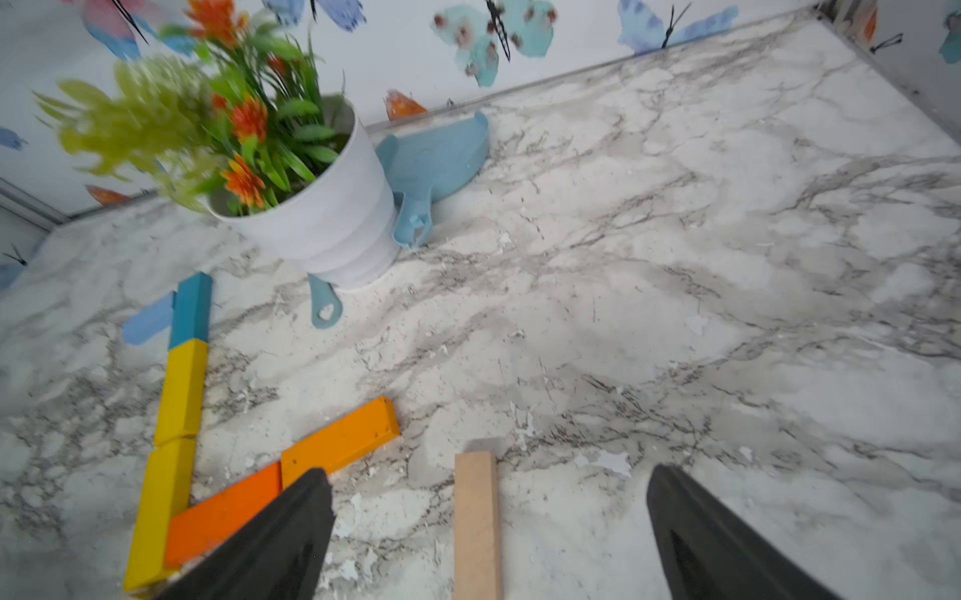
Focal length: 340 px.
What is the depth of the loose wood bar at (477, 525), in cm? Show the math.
Real size ≈ 2.8 cm
Opposite edges: (453, 525), (500, 525)
Apparent size = 500 − 453 = 47 px
Depth = focal length × real size ÷ apparent size = 340 × 2.8 ÷ 47 = 20.3 cm
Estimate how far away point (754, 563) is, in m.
0.063
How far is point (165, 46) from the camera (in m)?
0.400
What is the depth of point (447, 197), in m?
0.359
